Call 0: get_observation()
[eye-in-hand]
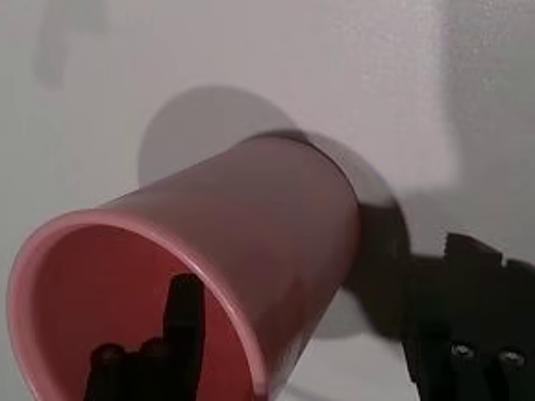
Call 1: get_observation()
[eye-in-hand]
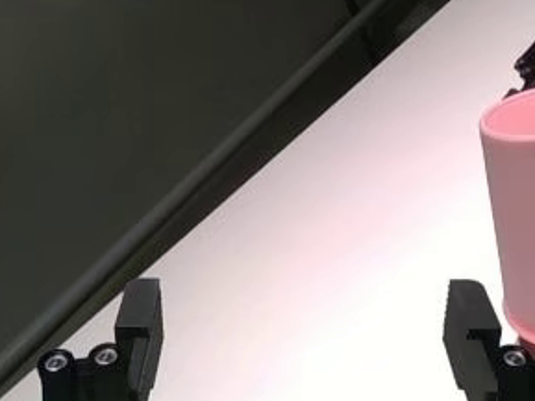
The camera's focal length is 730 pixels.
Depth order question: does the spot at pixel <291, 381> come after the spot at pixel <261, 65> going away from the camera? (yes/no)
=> No
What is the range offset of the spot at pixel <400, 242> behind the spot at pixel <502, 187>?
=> 152mm
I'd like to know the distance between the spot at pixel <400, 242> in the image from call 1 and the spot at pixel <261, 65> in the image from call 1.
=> 937mm
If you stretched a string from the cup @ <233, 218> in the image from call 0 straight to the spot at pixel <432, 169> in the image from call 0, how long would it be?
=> 68mm
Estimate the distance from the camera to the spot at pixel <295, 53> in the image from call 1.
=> 1390mm
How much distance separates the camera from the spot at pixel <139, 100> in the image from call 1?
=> 1098mm
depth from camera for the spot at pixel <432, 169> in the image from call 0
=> 201mm
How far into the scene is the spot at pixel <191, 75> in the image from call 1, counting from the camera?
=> 1180mm
